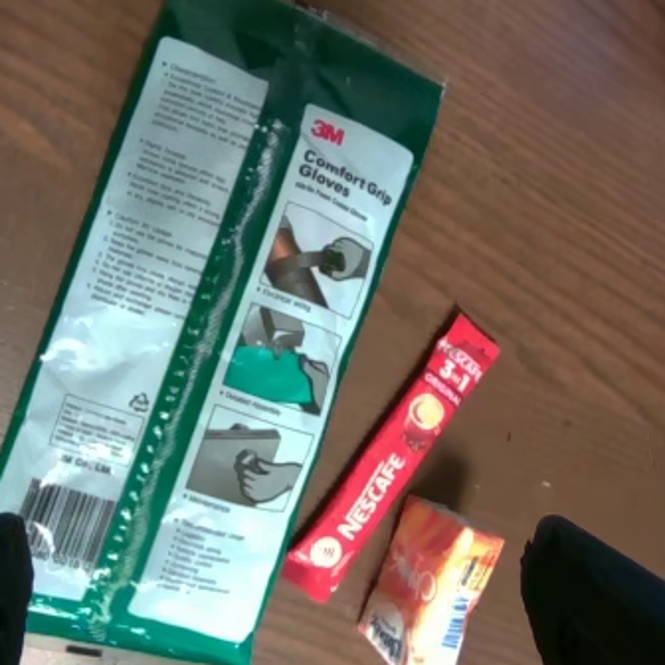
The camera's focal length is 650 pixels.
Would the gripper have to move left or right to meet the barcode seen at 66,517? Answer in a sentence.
It's left for the barcode seen at 66,517.
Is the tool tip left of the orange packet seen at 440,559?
Yes.
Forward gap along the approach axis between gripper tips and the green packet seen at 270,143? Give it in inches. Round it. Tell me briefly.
9 inches from the fingertips.
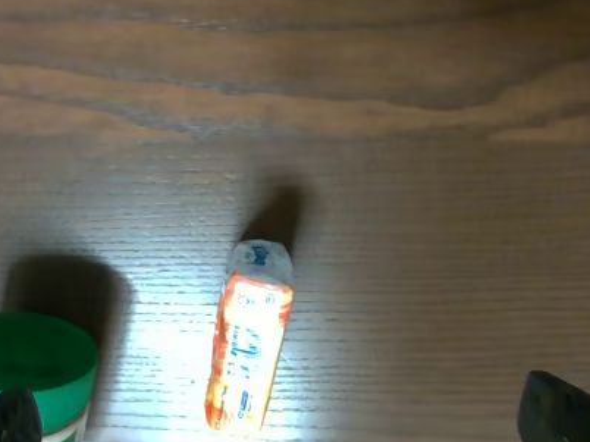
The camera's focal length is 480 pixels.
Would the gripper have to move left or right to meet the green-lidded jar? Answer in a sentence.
It's left for the green-lidded jar.
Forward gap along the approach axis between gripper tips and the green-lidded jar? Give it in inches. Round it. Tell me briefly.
4 inches from the fingertips.
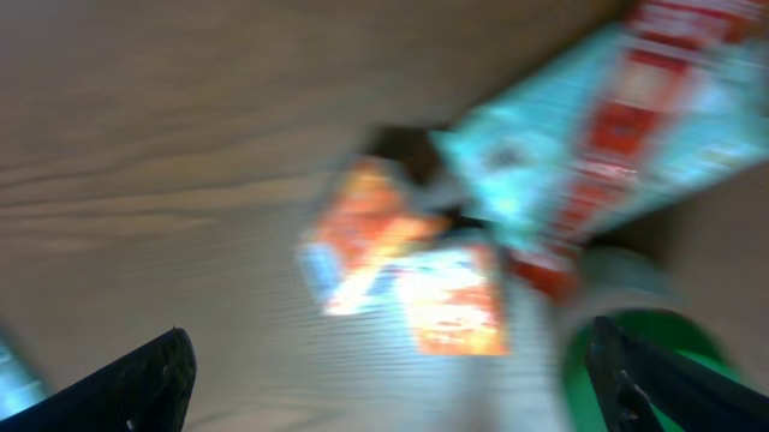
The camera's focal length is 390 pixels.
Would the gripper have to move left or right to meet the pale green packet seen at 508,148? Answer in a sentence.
It's right for the pale green packet seen at 508,148.
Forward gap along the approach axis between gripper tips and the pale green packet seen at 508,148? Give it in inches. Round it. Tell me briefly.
4 inches from the fingertips.
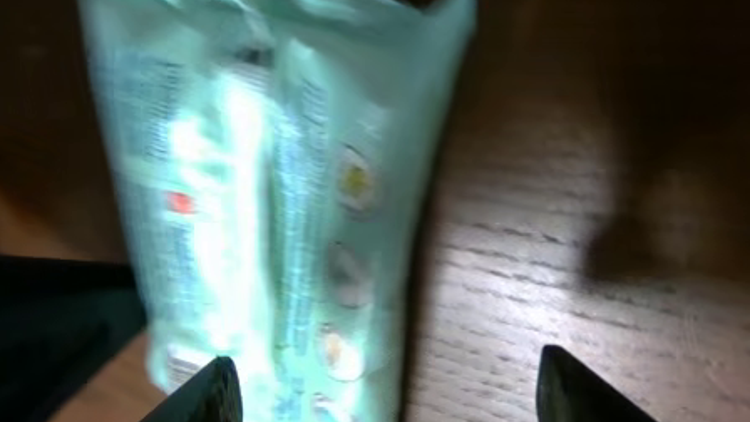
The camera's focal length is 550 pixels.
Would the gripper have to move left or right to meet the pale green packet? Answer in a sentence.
It's left for the pale green packet.
